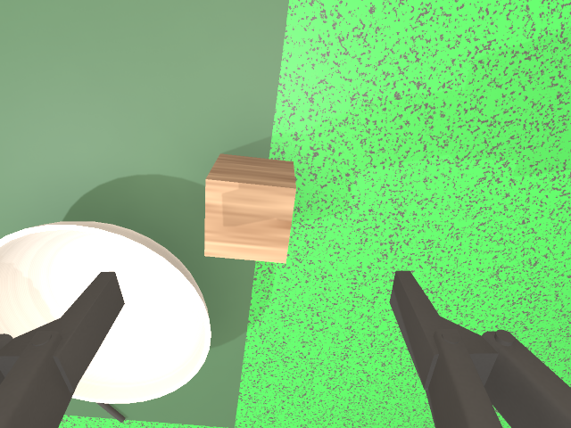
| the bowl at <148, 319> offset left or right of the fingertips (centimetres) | left: 8.6 |
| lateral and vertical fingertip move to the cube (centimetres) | left: 0.6 / up: 1.0 |
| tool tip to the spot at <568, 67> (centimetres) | 19.5 |
